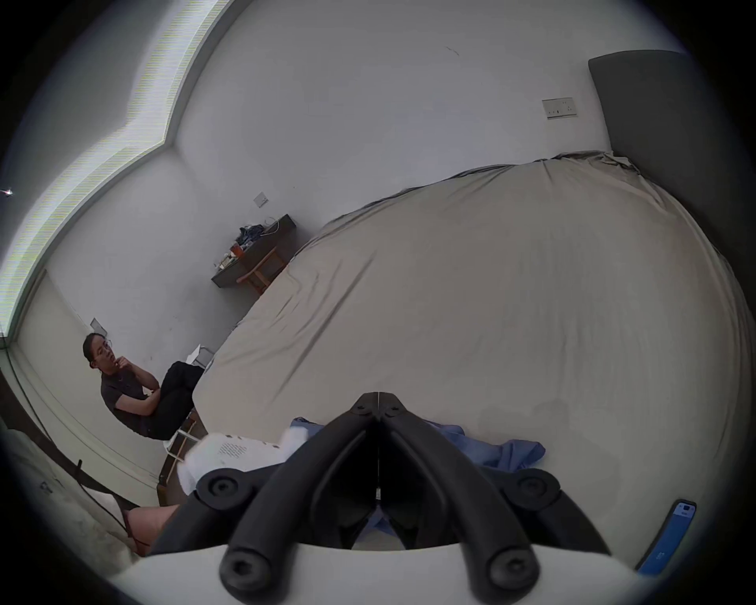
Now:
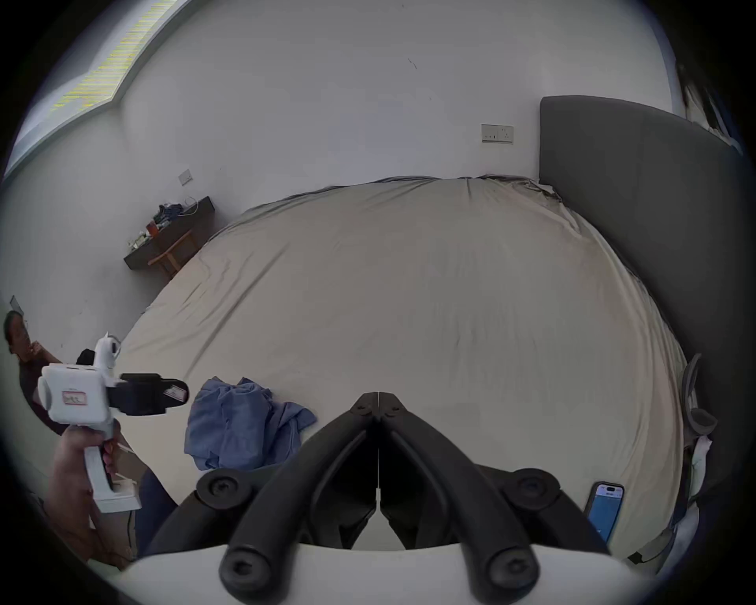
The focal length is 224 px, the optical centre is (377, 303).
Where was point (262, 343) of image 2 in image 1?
[361, 353]
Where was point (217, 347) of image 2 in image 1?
[315, 357]
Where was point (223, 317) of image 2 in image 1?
[319, 328]
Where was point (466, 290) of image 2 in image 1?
[566, 285]
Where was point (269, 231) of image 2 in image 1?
[355, 240]
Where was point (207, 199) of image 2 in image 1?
[286, 217]
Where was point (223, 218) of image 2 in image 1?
[306, 233]
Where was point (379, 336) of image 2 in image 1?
[483, 341]
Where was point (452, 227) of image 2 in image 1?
[541, 216]
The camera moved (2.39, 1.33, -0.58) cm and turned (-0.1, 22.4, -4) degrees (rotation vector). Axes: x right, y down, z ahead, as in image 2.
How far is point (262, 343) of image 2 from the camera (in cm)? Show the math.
In image 1: (361, 353)
Lens distortion: too large to triangulate
Estimated depth ≈ 44.4 cm
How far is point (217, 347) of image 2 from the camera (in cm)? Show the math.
In image 1: (315, 357)
Lens distortion: too large to triangulate
Estimated depth ≈ 45.7 cm
